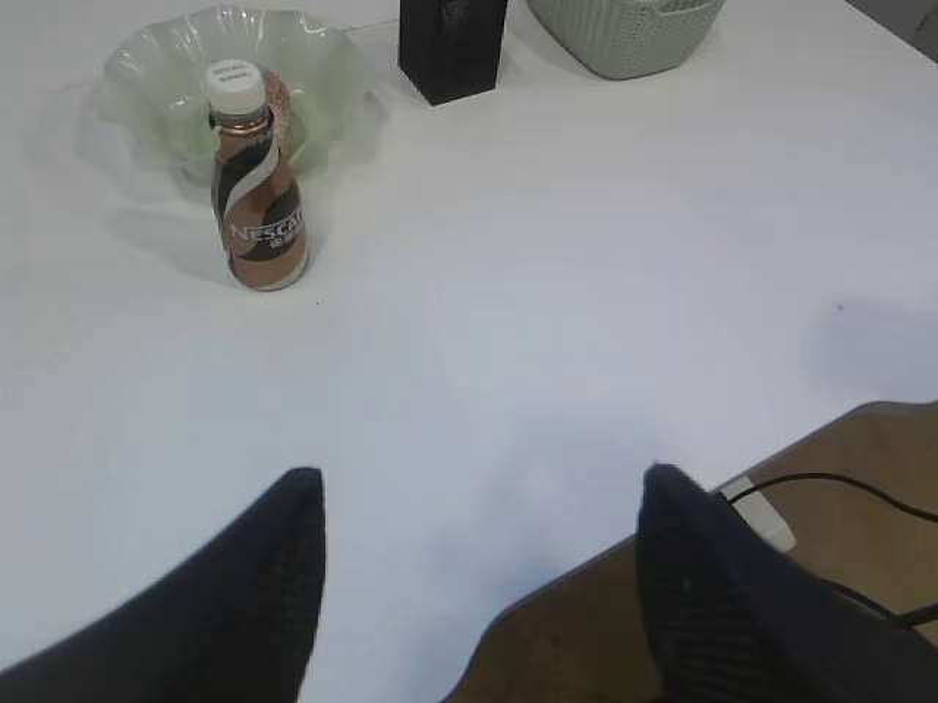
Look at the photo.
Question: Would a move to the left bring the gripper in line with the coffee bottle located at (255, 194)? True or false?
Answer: true

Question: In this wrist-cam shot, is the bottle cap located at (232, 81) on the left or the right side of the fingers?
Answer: left

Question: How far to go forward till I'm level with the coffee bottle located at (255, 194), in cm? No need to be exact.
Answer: 36 cm

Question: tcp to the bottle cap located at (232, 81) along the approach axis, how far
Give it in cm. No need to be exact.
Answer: 33 cm

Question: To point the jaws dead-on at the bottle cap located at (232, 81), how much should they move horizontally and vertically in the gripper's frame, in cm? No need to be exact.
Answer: 14 cm left, then 6 cm up

